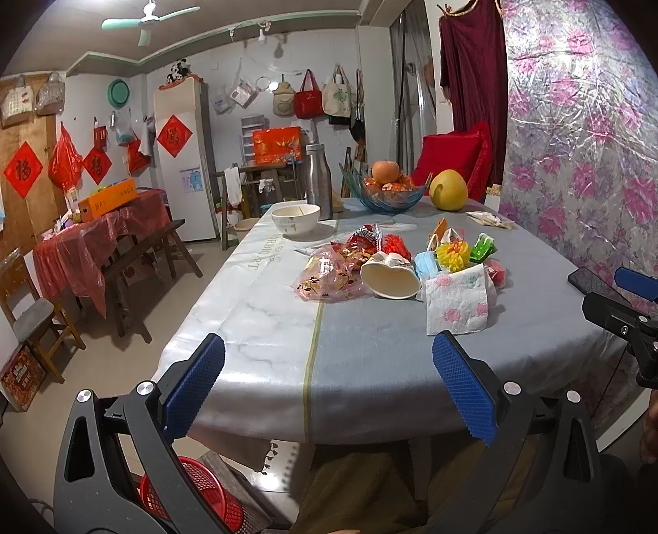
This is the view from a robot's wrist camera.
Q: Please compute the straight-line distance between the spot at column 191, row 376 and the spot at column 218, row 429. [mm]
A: 233
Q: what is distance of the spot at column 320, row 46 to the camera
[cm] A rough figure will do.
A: 179
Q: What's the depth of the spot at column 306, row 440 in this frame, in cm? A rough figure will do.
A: 21
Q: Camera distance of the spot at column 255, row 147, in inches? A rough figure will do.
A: 77
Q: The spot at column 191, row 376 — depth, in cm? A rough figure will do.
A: 8
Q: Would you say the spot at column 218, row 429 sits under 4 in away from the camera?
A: nope
